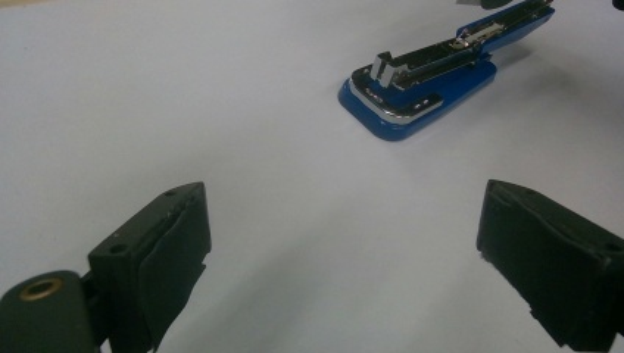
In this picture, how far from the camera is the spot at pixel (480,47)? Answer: 234 millimeters
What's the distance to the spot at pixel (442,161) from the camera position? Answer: 200 millimeters
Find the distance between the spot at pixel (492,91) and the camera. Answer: 252 millimeters
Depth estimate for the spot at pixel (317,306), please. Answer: 139 millimeters
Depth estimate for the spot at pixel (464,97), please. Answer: 234 millimeters
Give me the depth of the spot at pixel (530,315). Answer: 148 millimeters
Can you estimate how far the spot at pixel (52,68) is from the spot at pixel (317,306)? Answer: 222 millimeters
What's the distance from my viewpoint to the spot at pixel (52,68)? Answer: 204 millimeters
